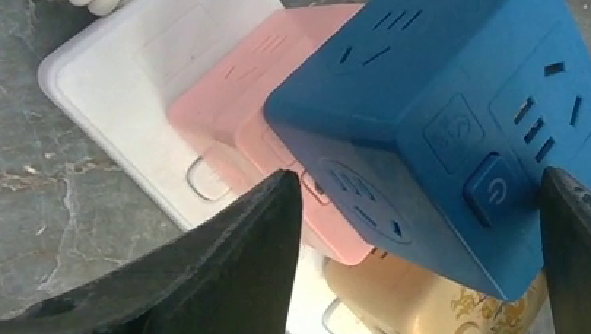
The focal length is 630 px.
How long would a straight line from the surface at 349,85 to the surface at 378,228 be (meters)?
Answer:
0.040 metres.
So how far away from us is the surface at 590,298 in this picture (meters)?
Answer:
0.096 metres.
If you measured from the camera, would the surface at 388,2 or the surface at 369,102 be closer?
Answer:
The surface at 369,102.
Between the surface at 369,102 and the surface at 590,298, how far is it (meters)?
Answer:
0.057 metres.
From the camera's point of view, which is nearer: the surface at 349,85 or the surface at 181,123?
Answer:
The surface at 349,85.
